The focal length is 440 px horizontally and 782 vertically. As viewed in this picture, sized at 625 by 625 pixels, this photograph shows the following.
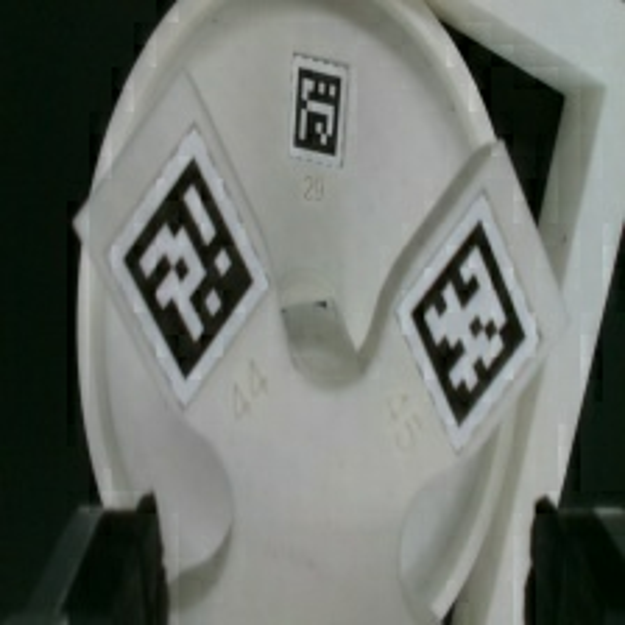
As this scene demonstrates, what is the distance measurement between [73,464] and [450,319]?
0.650 feet

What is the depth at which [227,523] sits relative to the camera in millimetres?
224

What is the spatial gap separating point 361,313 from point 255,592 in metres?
0.128

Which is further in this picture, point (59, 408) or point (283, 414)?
point (59, 408)

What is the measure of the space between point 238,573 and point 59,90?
170 mm

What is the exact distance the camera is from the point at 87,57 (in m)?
0.203

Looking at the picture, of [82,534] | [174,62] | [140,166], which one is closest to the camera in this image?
[82,534]

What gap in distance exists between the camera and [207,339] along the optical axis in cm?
9.7

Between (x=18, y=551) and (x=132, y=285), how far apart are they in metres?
0.186

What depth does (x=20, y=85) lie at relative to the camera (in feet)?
0.666

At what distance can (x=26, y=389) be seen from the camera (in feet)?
0.710

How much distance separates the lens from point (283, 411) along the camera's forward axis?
99 millimetres

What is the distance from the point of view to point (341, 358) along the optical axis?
0.118 meters

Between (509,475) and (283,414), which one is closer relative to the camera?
(283,414)

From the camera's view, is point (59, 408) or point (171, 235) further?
point (59, 408)

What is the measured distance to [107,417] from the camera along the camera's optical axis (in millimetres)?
209

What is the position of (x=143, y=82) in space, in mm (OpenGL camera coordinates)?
(-74, 54, -189)

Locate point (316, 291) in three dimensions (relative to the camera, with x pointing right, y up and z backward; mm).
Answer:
(0, 4, -210)

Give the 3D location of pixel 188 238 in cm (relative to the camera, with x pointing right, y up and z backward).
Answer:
(-2.8, 0.8, -9.5)

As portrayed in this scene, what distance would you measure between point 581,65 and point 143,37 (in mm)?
191

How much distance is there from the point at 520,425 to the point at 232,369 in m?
0.159

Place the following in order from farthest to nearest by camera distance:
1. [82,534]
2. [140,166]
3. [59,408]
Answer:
[59,408]
[140,166]
[82,534]

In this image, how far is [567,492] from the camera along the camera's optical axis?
0.764 feet
